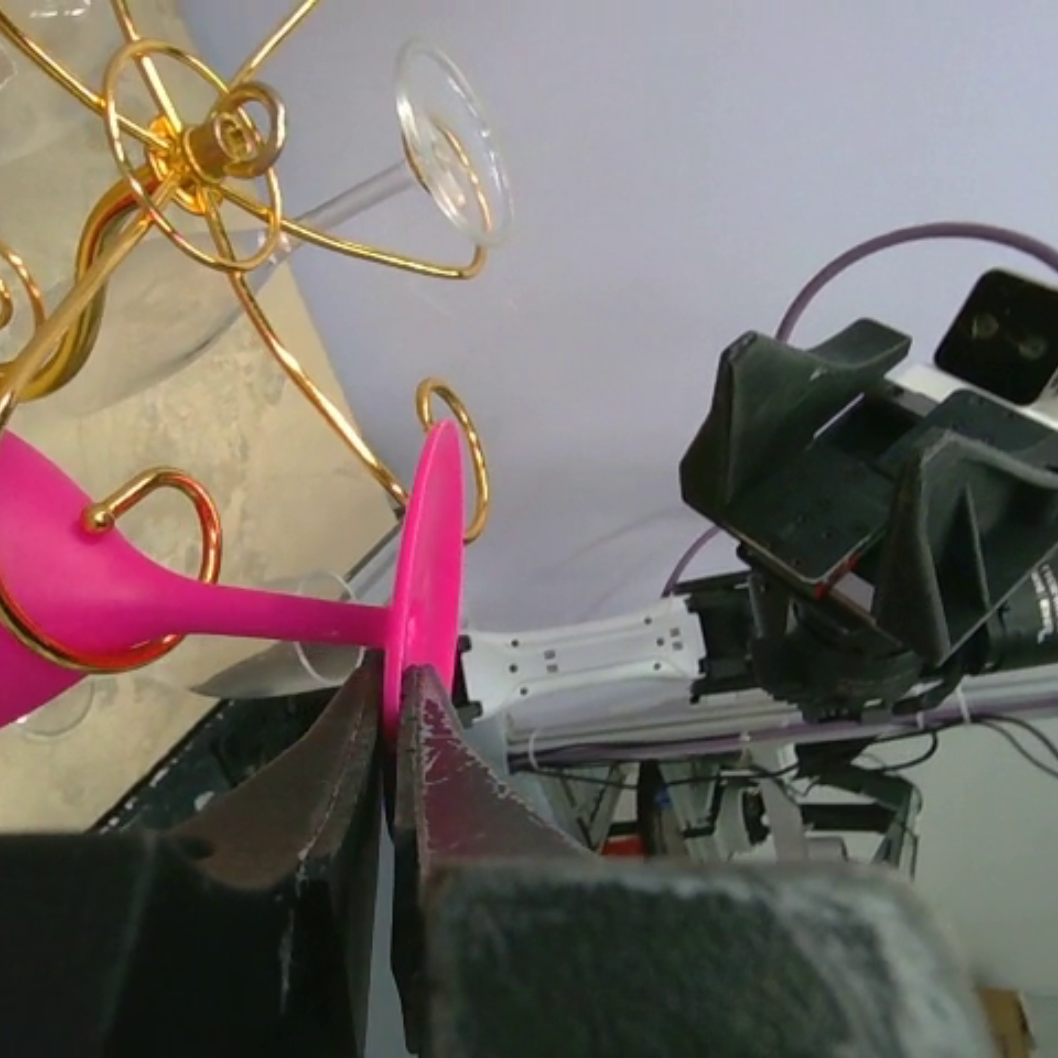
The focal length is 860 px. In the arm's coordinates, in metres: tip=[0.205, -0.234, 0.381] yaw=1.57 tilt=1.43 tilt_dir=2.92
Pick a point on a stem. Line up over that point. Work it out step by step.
Stem: pixel (267, 611)
Where the gripper would land: left of the image
Offset right in the image ≈ -0.011 m (measured in the arm's xy plane; from this camera angle, the point appears right of the landing spot)
Offset up in the image ≈ 0.013 m
Image right, in the arm's axes = (cos(yaw), sin(yaw)) = (cos(1.57), sin(1.57)) = (0.001, 1.000)
Image up, in the arm's axes = (-sin(yaw), cos(yaw)) = (-1.000, 0.001)
Move = offset right × image right + offset up × image up = -0.011 × (0.001, 1.000) + 0.013 × (-1.000, 0.001) = (-0.013, -0.011) m
Goal = tip + move = (0.205, -0.234) + (-0.013, -0.011) = (0.192, -0.245) m
Length of the move = √((-0.013)² + (-0.011)²) = 0.017 m
Lined up before moving (within 0.02 m)? 0.017 < 0.02, so yes
